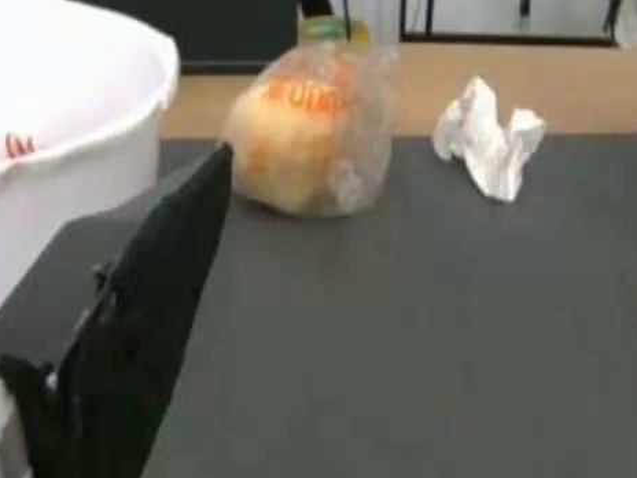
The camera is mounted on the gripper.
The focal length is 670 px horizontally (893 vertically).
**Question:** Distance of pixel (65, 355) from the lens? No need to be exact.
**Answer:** 8 centimeters from the camera.

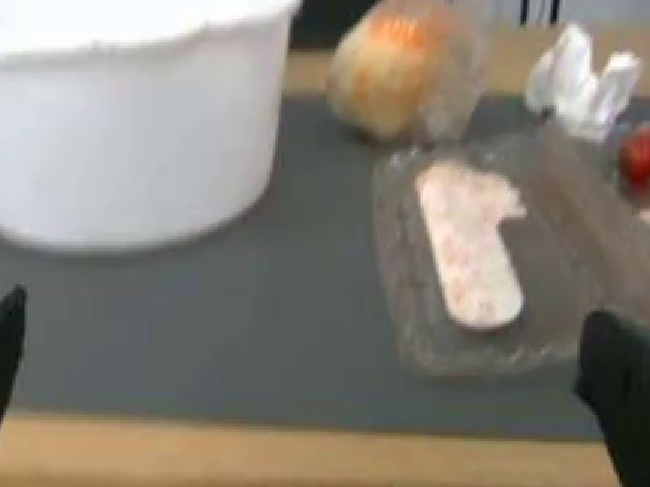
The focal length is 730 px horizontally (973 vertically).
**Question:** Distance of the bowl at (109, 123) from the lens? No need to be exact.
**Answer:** 35 centimeters from the camera.

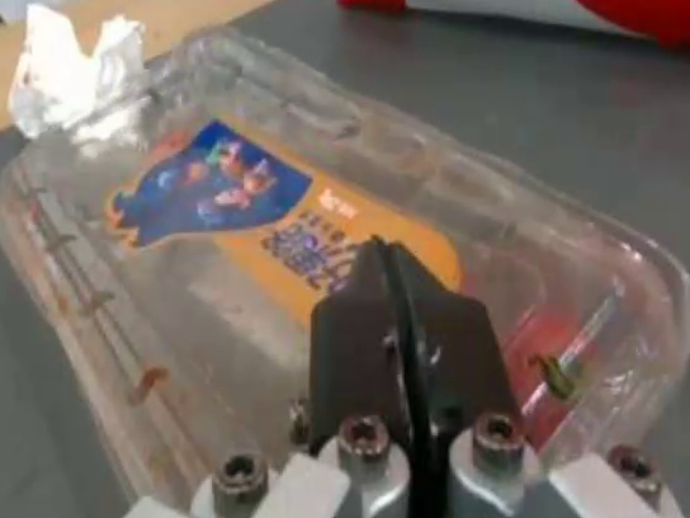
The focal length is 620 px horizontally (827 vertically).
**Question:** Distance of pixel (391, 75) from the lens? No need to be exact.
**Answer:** 31 centimeters from the camera.

